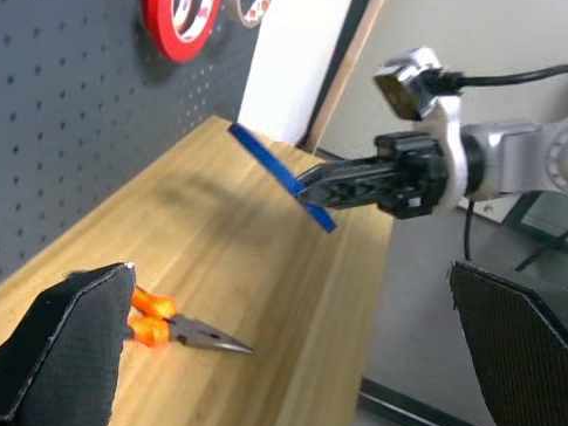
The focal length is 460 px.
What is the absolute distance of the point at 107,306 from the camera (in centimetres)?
8.6

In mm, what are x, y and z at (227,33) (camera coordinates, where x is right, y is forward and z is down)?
(-70, 574, -222)

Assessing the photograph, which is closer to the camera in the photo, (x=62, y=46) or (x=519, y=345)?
(x=519, y=345)

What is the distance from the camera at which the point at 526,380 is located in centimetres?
7.7

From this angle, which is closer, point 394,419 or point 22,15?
point 22,15

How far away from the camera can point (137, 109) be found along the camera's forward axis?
433mm

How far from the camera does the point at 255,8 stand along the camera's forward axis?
1.692ft

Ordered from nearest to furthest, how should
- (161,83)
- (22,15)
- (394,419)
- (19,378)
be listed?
1. (19,378)
2. (22,15)
3. (161,83)
4. (394,419)

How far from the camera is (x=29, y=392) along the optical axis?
0.058m

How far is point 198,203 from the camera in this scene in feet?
1.611

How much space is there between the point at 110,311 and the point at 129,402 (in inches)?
9.70

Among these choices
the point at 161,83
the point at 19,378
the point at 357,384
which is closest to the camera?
the point at 19,378

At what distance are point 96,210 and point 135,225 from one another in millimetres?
41

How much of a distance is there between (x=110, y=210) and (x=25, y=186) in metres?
0.123

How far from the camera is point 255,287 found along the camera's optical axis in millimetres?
421

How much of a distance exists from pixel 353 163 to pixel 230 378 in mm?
200

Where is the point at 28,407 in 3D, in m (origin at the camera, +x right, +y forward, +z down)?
(-0.034, 0.057, 0.026)

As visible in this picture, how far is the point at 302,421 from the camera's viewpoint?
32.8 cm

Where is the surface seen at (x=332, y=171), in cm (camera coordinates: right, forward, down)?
(3.8, 38.3, -3.4)

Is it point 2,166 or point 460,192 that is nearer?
point 2,166

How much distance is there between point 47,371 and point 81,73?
1.026 ft

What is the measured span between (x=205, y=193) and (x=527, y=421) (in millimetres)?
455

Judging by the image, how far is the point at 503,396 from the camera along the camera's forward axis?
8.3 cm
